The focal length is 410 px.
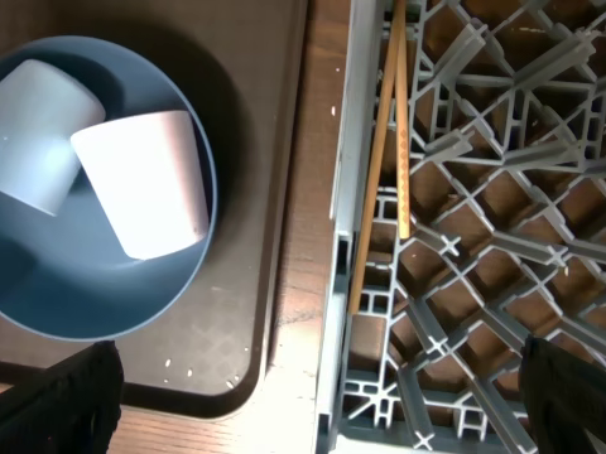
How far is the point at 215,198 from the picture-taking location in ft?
0.859

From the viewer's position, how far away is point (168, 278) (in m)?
0.293

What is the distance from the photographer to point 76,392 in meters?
0.085

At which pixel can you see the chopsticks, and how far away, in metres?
[403, 151], 0.239 metres

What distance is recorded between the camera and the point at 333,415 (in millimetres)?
235

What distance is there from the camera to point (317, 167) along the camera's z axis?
0.302 metres

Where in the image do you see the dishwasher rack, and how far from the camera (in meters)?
(544,189), 0.278 meters

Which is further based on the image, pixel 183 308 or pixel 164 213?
pixel 183 308

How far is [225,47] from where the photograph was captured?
0.302 metres

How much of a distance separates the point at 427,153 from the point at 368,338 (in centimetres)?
14.1

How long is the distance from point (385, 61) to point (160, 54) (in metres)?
0.168

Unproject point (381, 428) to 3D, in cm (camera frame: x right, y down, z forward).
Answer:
(5.8, 14.7, 29.6)

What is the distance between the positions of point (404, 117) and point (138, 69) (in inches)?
7.06

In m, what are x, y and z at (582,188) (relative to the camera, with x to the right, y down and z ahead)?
(0.194, -0.027, 0.278)

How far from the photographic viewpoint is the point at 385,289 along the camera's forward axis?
289mm

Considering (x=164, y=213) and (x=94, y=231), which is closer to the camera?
(x=164, y=213)

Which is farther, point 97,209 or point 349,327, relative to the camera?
point 97,209

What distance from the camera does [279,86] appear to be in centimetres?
29.9

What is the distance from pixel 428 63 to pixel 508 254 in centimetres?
14.5
